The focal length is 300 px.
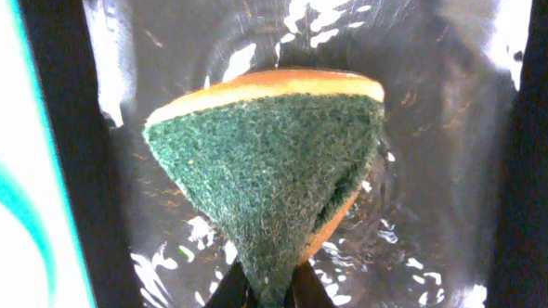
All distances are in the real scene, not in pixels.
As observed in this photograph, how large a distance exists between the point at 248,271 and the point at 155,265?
112mm

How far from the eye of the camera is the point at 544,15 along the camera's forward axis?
0.338ft

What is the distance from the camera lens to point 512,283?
0.126 metres

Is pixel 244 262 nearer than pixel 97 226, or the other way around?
pixel 244 262

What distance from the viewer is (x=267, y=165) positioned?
0.075m

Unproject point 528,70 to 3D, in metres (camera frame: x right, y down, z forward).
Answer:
(0.093, -0.031, 0.110)

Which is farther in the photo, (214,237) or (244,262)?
(214,237)

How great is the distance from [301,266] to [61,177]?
104mm

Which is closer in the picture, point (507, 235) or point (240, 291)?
point (240, 291)

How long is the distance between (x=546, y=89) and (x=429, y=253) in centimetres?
7.8

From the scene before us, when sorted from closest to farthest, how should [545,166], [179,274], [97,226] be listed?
[545,166] → [97,226] → [179,274]

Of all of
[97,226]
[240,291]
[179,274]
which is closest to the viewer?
[240,291]

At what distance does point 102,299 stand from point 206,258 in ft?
0.166

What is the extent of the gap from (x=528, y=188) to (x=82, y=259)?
7.25 inches

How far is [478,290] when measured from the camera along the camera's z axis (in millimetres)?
137

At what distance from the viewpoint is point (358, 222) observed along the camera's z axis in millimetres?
135

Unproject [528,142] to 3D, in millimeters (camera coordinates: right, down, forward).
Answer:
(95, -4, 113)

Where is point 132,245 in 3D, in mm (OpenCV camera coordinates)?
(-75, 48, 159)

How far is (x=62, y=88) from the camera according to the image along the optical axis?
118 mm

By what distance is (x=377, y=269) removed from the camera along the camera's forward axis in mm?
141

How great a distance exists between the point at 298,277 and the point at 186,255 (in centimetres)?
10.5

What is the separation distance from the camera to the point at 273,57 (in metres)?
0.123

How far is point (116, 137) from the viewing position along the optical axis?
0.142 meters
